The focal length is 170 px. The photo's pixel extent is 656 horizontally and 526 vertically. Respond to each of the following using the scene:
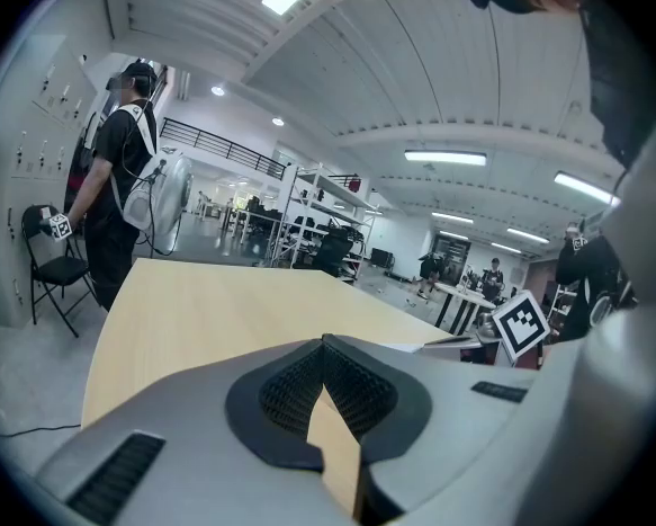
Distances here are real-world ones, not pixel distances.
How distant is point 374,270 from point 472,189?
3519 millimetres

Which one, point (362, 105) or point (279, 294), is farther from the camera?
point (362, 105)

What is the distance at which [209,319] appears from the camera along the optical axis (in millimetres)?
340

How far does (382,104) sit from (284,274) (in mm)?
2437

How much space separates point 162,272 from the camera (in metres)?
0.420

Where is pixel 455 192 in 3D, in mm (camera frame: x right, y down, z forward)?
(3000, -1635, 3312)

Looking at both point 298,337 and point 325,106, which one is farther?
point 325,106

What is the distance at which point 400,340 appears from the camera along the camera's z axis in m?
0.525

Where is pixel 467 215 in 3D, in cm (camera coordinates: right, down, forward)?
(425.4, -139.9, 428.2)

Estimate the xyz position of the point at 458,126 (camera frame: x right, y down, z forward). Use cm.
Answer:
(166.4, -168.7, 148.0)

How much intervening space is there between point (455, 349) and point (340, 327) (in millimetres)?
362

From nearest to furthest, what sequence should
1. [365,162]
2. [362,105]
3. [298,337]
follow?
[298,337], [362,105], [365,162]

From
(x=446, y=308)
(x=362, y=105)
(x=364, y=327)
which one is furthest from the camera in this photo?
(x=446, y=308)

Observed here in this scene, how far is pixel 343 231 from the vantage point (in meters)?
2.526

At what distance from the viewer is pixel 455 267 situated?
5.104 m

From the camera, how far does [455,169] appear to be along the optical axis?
2.518m

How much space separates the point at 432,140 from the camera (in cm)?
182.2

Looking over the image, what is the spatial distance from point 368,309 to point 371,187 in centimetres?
407.3

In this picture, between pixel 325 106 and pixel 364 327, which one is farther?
pixel 325 106

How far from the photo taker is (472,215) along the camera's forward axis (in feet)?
13.695

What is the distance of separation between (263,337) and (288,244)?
254.2 cm

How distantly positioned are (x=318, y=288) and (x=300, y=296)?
0.164m

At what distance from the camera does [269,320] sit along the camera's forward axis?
43.5 cm
